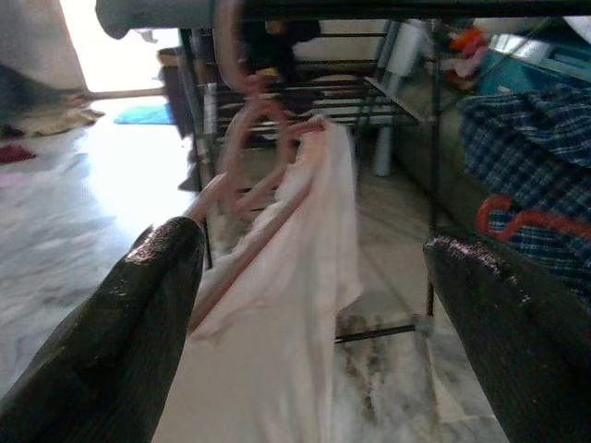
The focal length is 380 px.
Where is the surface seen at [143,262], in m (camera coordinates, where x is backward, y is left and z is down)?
(-0.073, 0.030, 0.008)

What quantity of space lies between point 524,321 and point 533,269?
1.2 cm

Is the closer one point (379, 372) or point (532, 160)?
point (532, 160)

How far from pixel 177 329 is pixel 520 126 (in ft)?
1.79

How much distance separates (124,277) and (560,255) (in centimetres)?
60.7

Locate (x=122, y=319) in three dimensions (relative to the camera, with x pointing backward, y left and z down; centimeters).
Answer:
(-6.1, 2.9, 1.6)

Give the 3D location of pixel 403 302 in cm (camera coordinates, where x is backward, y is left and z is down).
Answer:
(-104.9, -29.8, 22.3)

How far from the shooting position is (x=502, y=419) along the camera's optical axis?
72 millimetres

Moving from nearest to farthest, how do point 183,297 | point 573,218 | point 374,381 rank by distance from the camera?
1. point 183,297
2. point 573,218
3. point 374,381

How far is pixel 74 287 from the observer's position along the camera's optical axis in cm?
104.7

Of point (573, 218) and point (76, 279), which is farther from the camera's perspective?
point (76, 279)

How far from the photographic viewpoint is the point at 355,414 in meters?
0.81

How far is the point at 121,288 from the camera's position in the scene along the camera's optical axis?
6.7 centimetres

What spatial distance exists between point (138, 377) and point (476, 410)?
3.181 ft

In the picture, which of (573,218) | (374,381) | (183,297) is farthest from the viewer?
(374,381)

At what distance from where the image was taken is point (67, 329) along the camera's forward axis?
0.06 meters

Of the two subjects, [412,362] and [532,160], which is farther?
[412,362]

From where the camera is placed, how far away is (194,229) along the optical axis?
0.301 feet

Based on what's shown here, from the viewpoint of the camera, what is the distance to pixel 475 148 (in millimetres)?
545

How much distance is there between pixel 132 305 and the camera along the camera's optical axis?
0.06 m

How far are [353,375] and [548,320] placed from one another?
895 mm

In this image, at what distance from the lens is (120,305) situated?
6.3cm

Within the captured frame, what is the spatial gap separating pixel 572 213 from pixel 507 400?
0.51 m
